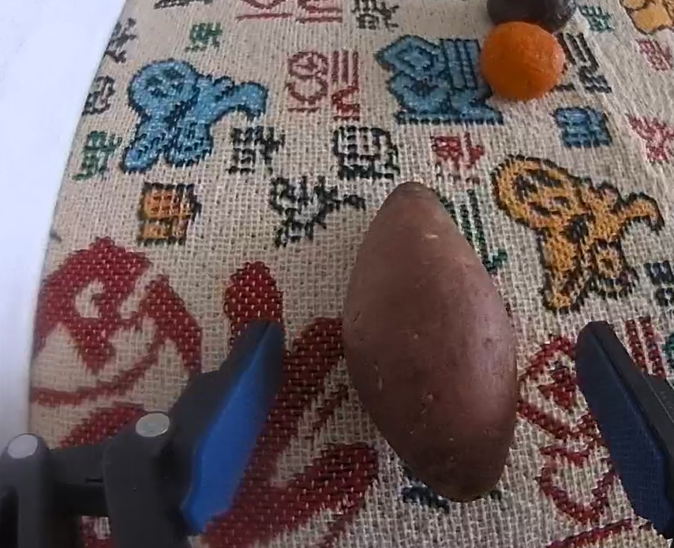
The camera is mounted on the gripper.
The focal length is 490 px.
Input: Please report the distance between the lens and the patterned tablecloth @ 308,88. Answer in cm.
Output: 17.6 cm.
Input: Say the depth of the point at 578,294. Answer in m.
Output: 0.137 m.
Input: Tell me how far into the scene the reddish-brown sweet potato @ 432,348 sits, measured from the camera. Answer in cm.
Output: 9.6 cm.
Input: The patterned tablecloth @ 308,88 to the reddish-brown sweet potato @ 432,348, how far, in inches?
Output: 4.7 in.
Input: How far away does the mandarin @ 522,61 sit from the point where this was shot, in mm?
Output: 152 mm.
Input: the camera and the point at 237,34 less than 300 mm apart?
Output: Yes.
